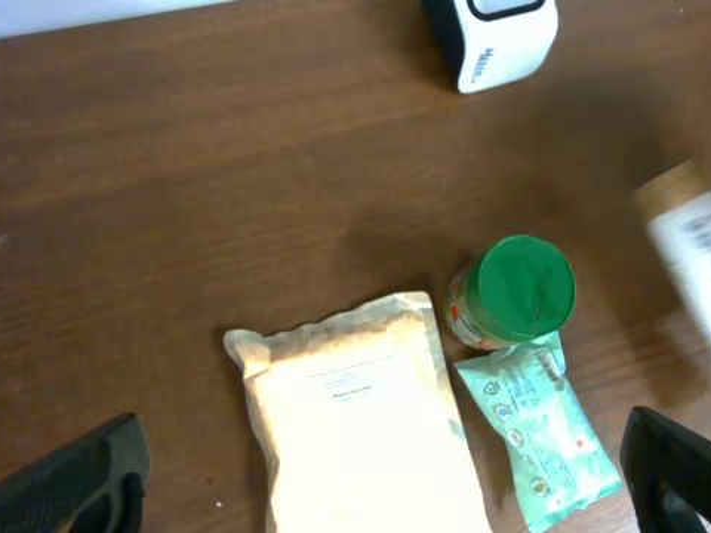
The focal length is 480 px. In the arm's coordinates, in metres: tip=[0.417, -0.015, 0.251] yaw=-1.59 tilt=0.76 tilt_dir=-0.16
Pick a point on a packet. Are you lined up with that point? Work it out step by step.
Packet: pixel (351, 401)
Where the gripper would land if it went straight down: (337, 420)
Offset right in the picture ≈ 0.009 m
Offset up in the picture ≈ 0.011 m
Picture right, in the arm's axes = (cos(yaw), sin(yaw)) = (cos(-1.59), sin(-1.59)) = (-0.019, -1.000)
Picture up, in the arm's axes = (-sin(yaw), cos(yaw)) = (1.000, -0.019)
Move = offset right × picture right + offset up × picture up = 0.009 × (-0.019, -1.000) + 0.011 × (1.000, -0.019) = (0.011, -0.009) m
Target = tip + move = (0.417, -0.015) + (0.011, -0.009) = (0.428, -0.024) m
Distance to move = √(0.011² + (-0.009)²) = 0.014 m
Lined up (within 0.02 m)? 0.014 < 0.02, so yes
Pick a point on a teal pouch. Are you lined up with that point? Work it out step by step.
Teal pouch: pixel (566, 475)
Where the gripper would land if it went straight down: (337, 420)
Offset right in the picture ≈ 0.154 m
Offset up in the picture ≈ -0.036 m
Picture right, in the arm's axes = (cos(yaw), sin(yaw)) = (cos(-1.59), sin(-1.59)) = (-0.019, -1.000)
Picture up, in the arm's axes = (-sin(yaw), cos(yaw)) = (1.000, -0.019)
Move = offset right × picture right + offset up × picture up = 0.154 × (-0.019, -1.000) + (-0.036) × (1.000, -0.019) = (-0.039, -0.153) m
Target = tip + move = (0.417, -0.015) + (-0.039, -0.153) = (0.378, -0.168) m
Distance to move = √((-0.039)² + (-0.153)²) = 0.158 m
Lined up (within 0.02 m)? 0.158 ≥ 0.02, so no
